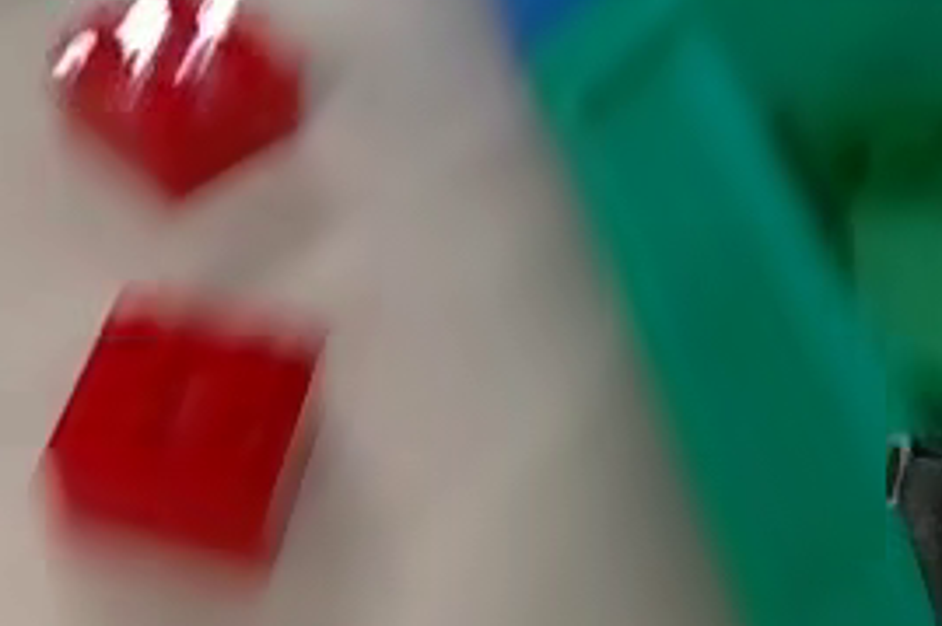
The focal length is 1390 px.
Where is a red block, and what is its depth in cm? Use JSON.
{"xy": [176, 75], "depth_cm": 23.7}
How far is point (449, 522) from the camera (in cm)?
20.3
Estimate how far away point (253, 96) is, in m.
0.242
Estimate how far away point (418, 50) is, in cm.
27.2
